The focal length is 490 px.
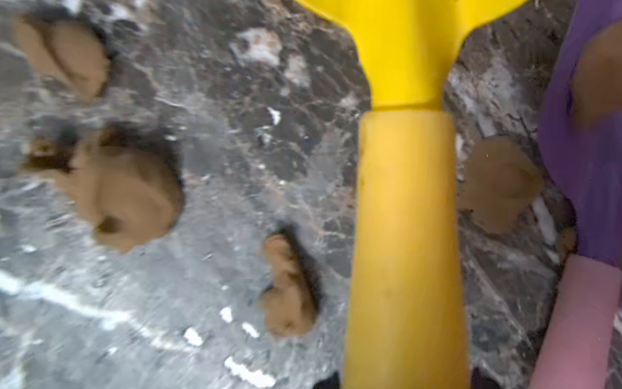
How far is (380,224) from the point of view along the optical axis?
0.079 meters

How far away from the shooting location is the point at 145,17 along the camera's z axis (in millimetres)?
171

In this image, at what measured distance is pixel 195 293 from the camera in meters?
0.179

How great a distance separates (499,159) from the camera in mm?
153

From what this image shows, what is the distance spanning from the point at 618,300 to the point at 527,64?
7.7cm

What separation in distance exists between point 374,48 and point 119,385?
149 millimetres

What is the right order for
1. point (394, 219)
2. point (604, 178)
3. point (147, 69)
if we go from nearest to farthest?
point (394, 219) < point (604, 178) < point (147, 69)

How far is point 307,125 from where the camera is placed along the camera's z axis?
167mm

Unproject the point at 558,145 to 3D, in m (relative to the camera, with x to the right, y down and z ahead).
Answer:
(0.082, -0.014, 0.150)

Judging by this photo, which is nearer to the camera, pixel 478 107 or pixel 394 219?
pixel 394 219

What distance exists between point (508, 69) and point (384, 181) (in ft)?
0.334

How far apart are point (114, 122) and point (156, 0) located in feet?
0.133

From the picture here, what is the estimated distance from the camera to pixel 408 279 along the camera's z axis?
77 millimetres

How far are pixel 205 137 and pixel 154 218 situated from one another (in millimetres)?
28

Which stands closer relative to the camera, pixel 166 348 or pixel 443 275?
pixel 443 275

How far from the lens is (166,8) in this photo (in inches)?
6.66

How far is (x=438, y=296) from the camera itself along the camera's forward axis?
7.8cm

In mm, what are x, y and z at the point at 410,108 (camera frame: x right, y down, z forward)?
(17, -14, 81)

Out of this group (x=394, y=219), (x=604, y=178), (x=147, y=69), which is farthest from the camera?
(x=147, y=69)

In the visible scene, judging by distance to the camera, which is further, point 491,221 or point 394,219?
point 491,221

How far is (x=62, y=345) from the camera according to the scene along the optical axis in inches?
7.36

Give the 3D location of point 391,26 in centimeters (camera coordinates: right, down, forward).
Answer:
(1.4, -2.8, 8.3)

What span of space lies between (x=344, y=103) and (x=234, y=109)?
0.037 m
